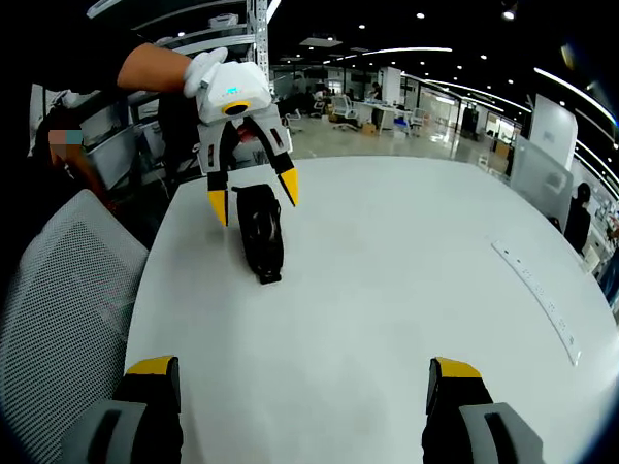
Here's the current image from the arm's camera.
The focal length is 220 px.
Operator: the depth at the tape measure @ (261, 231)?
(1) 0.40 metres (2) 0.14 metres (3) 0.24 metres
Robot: 3
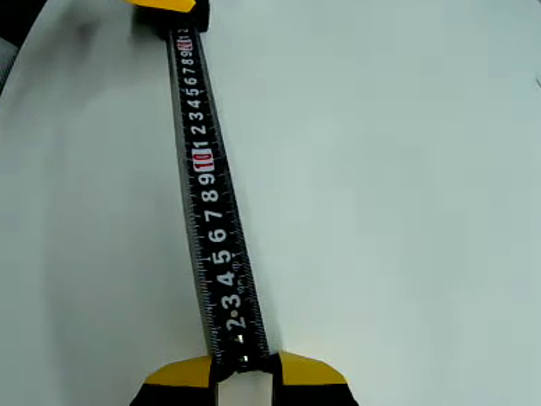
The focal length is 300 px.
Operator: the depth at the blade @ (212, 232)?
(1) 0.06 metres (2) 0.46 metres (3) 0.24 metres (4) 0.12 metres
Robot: 4
